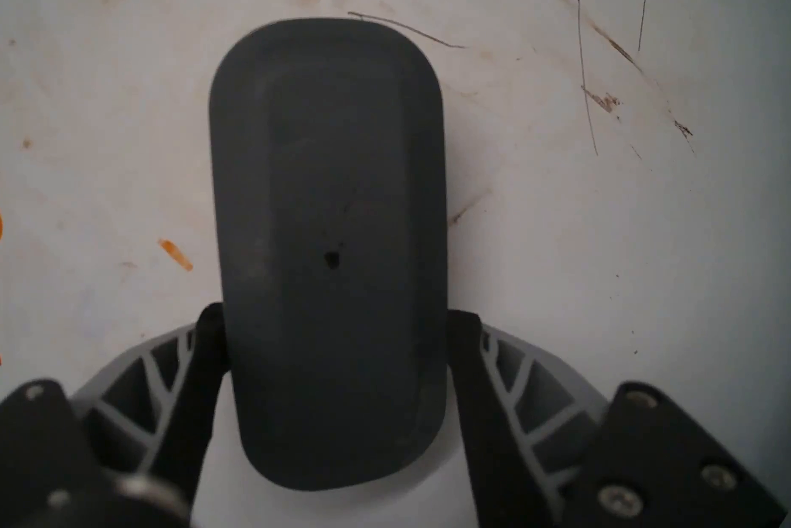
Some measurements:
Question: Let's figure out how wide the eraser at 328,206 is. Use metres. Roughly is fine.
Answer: 0.06 m

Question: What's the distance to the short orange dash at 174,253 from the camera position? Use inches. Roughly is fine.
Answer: 5 in

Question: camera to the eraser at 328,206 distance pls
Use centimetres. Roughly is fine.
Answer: 10 cm

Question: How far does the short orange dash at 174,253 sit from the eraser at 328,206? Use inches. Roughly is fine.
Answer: 2 in

